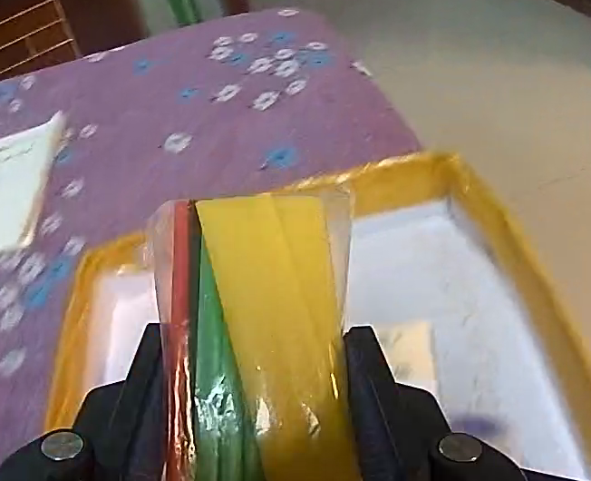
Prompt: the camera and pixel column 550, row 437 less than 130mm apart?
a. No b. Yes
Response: a

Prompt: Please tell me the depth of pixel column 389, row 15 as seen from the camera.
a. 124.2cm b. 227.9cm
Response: b

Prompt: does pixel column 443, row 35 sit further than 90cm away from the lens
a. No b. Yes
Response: b

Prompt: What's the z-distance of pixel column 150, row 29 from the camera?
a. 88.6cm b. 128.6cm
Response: b

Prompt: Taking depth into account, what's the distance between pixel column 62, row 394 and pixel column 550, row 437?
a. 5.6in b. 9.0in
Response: b

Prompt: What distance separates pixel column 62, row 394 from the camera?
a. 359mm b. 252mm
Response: b

